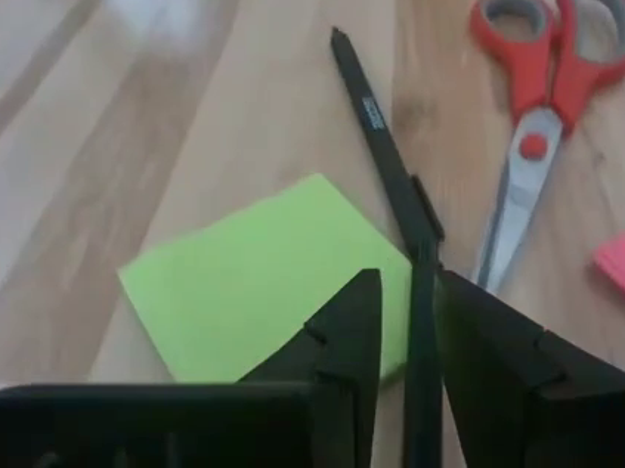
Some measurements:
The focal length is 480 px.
forward distance from the gripper tips along the gripper's pointing direction to the black pen located at [384, 143] - 3 in
hand move to the red scissors located at [548, 84] - right: 3 in, up: 1 in and forward: 4 in
